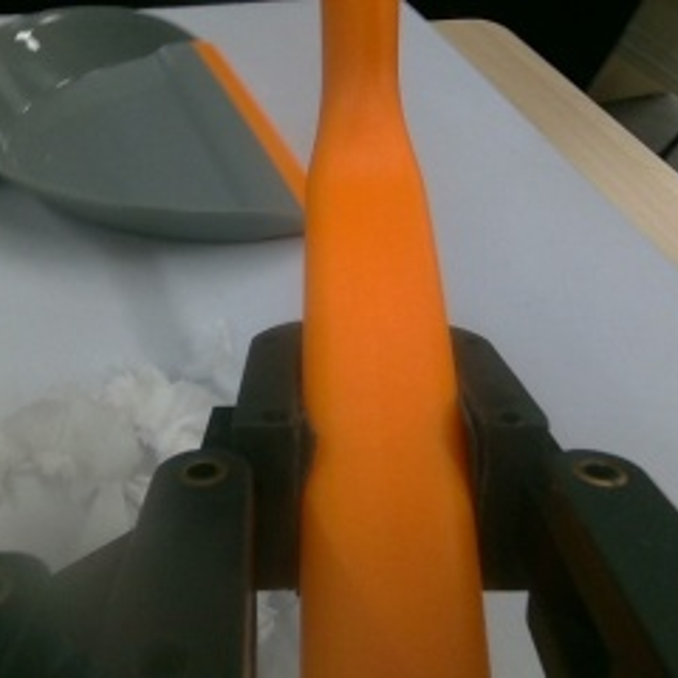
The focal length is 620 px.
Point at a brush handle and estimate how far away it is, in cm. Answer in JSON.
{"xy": [379, 351], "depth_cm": 8.3}
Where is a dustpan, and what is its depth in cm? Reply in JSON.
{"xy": [108, 128], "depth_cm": 31.3}
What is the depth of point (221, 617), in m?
0.050
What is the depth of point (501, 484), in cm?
7.6
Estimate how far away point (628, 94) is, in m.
1.830
